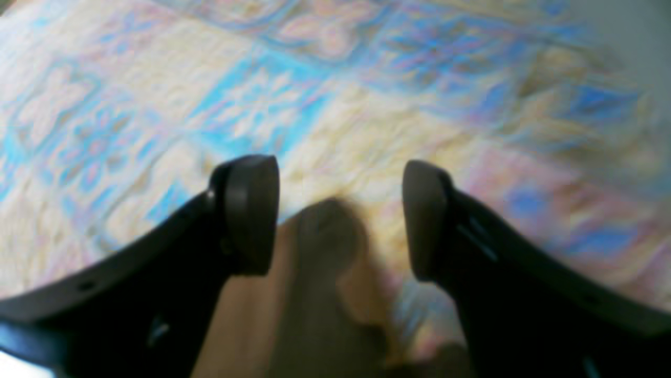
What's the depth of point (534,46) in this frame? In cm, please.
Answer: Approximately 16.4 cm.
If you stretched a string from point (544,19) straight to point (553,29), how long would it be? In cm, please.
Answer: approx 0.9 cm
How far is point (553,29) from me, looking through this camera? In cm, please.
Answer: I'd estimate 16.7 cm.
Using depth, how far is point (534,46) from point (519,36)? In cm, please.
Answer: It comes to 1.1 cm.
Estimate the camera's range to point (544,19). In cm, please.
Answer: Looks like 17.1 cm.
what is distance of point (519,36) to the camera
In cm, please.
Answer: Looks like 16.9 cm.
